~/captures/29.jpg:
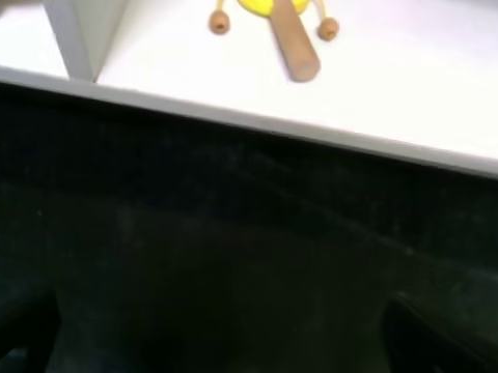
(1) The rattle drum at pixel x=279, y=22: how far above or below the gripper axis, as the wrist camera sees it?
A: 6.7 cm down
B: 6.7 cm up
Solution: B
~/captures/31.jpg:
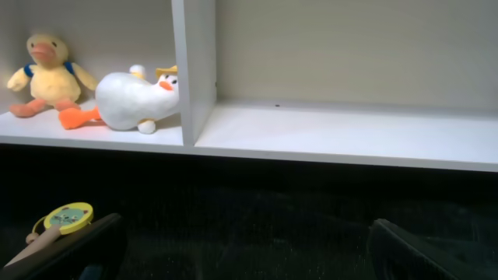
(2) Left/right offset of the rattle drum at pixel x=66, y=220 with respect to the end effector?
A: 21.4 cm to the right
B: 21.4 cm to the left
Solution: B
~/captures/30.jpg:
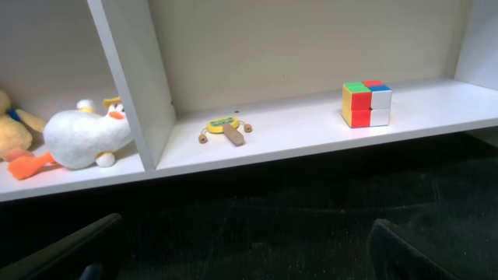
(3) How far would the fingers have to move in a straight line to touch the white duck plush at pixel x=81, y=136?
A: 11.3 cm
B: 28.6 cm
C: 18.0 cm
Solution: B
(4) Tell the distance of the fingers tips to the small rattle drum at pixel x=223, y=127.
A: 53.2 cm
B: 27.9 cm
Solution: B
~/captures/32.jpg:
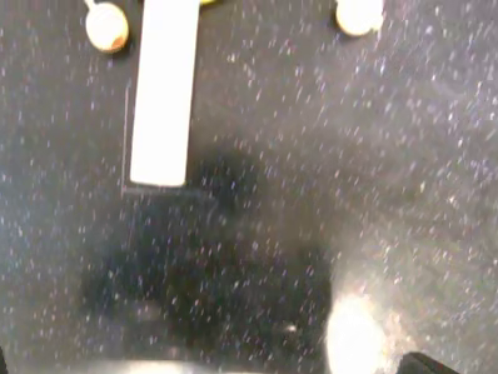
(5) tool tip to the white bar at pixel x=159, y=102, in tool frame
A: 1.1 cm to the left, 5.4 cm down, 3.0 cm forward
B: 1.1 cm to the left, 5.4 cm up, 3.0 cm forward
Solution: B
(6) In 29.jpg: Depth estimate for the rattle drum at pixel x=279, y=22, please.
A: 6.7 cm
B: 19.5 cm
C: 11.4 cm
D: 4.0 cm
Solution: B
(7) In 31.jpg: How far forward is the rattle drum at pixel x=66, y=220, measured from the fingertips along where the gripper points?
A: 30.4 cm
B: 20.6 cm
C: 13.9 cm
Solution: C
